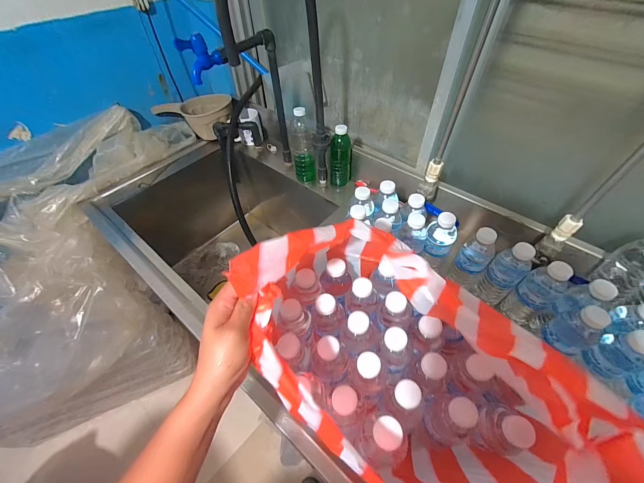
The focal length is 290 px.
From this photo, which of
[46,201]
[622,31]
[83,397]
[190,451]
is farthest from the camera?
[83,397]

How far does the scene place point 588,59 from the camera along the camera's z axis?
65.4 cm

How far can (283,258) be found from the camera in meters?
0.30

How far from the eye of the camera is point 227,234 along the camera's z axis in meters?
1.25

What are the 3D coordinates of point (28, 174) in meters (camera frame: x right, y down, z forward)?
(-0.908, -0.208, 0.887)

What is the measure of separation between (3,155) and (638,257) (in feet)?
5.01

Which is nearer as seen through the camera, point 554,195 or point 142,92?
point 554,195

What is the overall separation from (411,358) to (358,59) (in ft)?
2.51

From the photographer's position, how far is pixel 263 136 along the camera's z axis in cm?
104.8

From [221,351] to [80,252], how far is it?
0.86 metres

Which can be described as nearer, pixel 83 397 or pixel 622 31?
pixel 622 31

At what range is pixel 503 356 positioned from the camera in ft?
0.91

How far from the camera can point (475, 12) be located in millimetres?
534

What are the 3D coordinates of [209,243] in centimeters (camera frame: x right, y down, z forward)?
(-46.9, 0.7, 119.8)

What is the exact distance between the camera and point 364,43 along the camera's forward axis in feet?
2.45

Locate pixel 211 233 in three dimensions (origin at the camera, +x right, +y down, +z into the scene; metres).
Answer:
(-0.465, -0.035, 1.203)

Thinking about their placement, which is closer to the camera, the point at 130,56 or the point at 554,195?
the point at 554,195

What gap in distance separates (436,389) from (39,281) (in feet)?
3.38

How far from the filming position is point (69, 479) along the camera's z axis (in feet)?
3.99

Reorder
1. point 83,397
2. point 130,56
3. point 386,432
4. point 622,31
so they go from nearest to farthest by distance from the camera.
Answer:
point 386,432 → point 622,31 → point 130,56 → point 83,397

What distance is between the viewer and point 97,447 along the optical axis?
49.58 inches

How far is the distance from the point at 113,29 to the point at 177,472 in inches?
47.25

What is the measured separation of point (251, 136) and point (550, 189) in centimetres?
88.6
